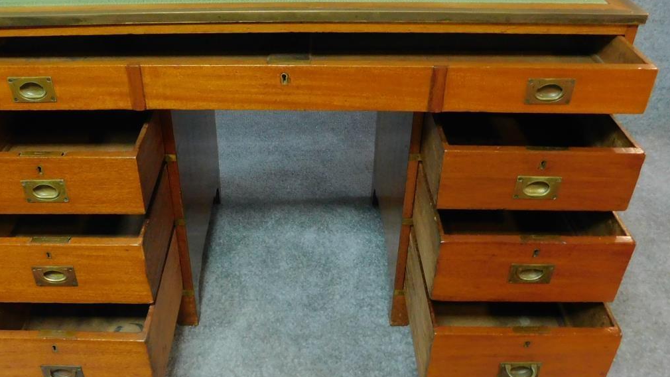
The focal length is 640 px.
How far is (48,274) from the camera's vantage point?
3.10 feet

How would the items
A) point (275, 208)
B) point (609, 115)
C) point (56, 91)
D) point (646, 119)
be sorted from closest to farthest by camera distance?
point (56, 91) < point (609, 115) < point (275, 208) < point (646, 119)

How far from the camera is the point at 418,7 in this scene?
3.05 ft

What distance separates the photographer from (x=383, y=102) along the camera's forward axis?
93 centimetres

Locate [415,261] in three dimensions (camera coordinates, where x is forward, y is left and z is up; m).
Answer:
(1.15, -0.14, -0.13)

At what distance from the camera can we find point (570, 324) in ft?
3.72

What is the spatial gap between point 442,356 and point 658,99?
1.32 m

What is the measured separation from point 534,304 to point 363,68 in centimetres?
58

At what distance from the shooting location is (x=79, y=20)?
886 mm

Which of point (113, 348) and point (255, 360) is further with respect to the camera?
point (255, 360)

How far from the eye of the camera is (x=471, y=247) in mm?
977

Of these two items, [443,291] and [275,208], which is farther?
[275,208]

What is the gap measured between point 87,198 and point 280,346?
0.49 meters

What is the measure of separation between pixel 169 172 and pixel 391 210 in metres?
0.47

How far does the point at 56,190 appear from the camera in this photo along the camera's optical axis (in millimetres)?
910

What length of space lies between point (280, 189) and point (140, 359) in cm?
80

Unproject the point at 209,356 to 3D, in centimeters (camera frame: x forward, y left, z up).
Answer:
(119, 24, -32)

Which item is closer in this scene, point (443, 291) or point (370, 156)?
point (443, 291)

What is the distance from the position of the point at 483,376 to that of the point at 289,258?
55cm

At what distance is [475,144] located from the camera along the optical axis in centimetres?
112

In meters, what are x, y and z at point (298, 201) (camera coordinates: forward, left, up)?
(1.65, 0.09, -0.03)

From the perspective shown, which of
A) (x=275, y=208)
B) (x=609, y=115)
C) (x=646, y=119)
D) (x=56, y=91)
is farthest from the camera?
(x=646, y=119)

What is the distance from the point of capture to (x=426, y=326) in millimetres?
1036
